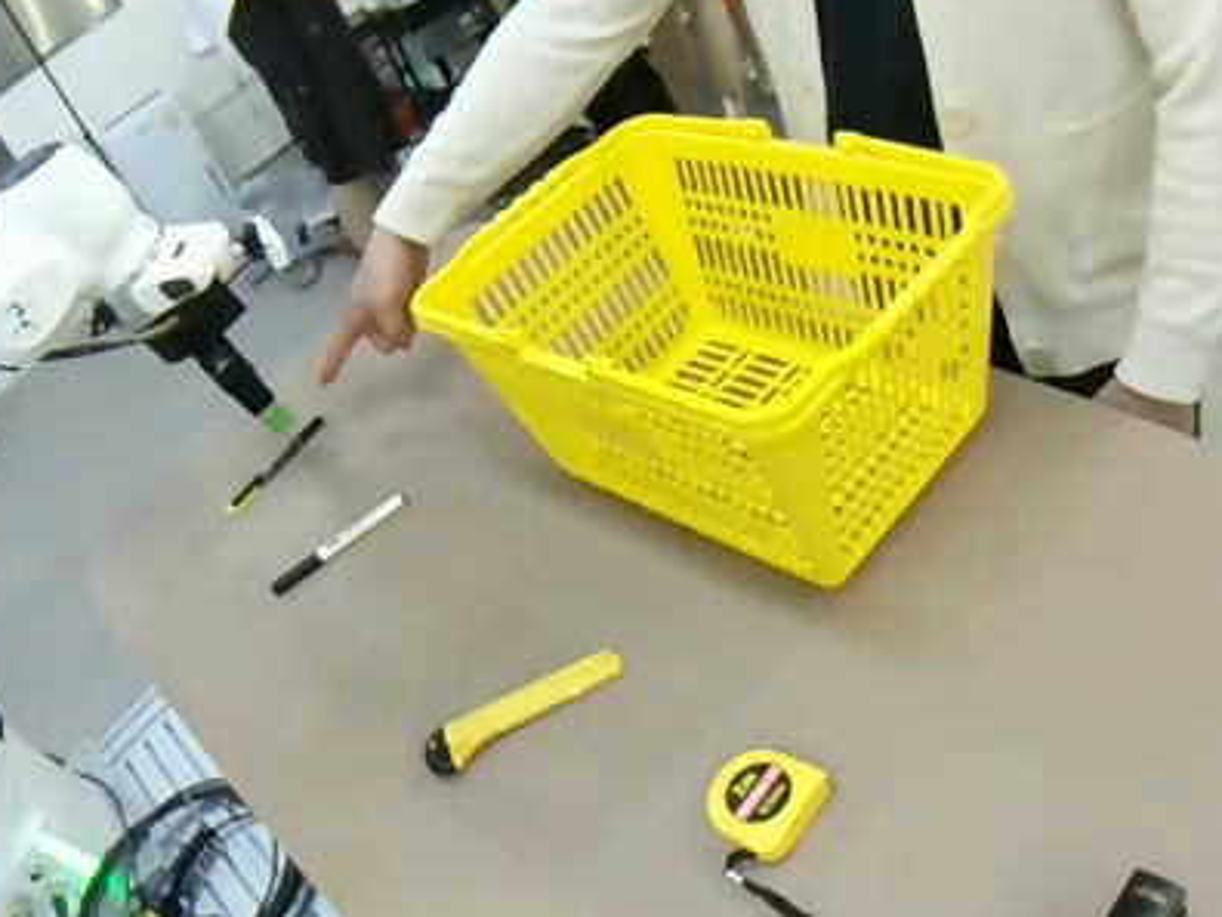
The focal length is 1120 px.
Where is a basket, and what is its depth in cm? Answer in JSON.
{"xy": [735, 319], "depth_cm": 90.6}
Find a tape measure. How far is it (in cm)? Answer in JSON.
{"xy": [769, 791], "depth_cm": 62.5}
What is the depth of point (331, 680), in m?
0.824
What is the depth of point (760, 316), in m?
0.879
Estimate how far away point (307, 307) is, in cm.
327.5
